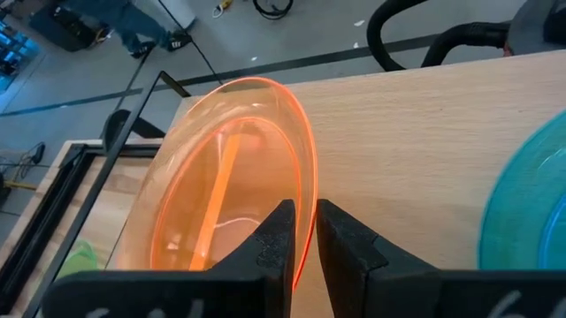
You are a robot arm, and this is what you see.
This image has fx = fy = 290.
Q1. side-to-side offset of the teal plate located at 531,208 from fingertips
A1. 8.0 cm to the right

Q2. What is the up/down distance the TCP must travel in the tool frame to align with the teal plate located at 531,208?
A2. 0.4 cm up

